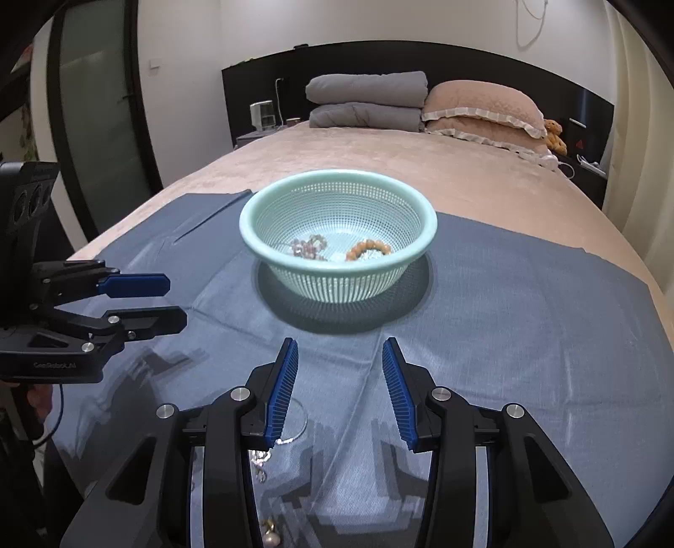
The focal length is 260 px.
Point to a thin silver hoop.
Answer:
[297, 422]

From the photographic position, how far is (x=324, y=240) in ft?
1.116

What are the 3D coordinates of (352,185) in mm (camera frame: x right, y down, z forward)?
(22, -131, 341)

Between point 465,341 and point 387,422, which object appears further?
point 465,341

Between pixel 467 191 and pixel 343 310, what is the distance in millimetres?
414

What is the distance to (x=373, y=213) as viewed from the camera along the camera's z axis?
34.4 centimetres

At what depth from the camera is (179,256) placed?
351mm

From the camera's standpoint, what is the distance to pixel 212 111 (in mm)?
1624

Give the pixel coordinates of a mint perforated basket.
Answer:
(337, 174)

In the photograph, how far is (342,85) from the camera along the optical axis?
1.041 metres

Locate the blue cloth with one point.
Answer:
(527,316)

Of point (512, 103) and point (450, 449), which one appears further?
point (512, 103)

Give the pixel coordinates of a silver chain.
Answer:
(261, 460)

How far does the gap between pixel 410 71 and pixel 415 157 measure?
1039 millimetres

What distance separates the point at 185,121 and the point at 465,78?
1.942 m

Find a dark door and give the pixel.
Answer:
(97, 127)

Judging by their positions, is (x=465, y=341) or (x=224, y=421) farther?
(x=465, y=341)

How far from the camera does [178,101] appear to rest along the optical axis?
130.2 cm

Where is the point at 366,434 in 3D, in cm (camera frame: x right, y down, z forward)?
(2.2, 11.4, 16.8)

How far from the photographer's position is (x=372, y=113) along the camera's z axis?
3.550ft

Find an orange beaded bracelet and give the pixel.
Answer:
(369, 245)

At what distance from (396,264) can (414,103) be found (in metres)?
1.225

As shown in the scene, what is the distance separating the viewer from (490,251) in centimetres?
32.2
